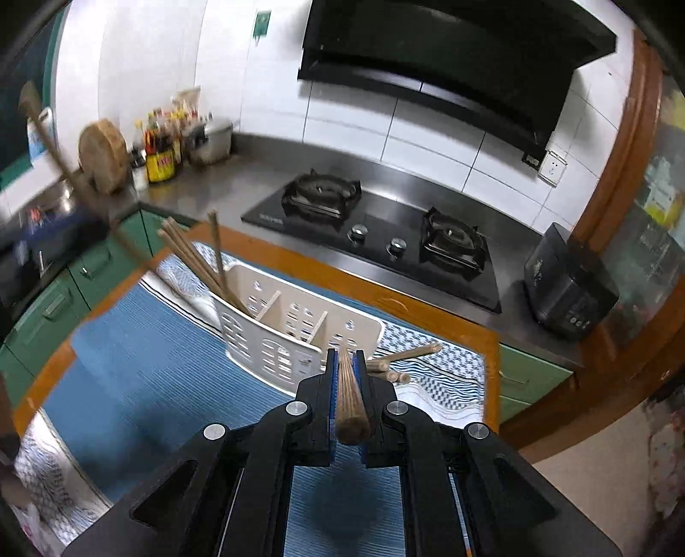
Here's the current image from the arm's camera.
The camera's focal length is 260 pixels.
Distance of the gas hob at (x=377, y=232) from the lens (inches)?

29.2

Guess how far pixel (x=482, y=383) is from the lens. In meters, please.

0.401

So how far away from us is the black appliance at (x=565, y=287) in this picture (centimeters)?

49.7

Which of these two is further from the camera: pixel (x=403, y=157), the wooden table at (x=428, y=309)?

pixel (x=403, y=157)

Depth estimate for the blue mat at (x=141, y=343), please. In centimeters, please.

33.2

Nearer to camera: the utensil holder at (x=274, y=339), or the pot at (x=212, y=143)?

utensil holder

